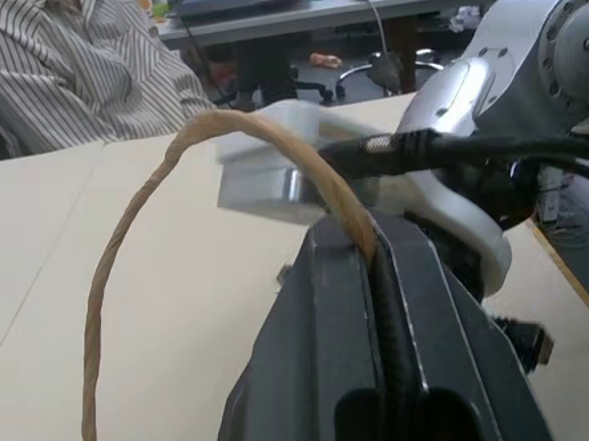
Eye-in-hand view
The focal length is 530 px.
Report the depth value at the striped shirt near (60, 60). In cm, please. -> 87.4 cm
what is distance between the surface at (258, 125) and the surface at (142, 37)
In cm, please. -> 105.3 cm
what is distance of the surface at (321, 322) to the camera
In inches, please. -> 2.6 in
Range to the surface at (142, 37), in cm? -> 103.5 cm
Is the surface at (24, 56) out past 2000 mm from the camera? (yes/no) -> No
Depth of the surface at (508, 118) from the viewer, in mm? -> 212 mm
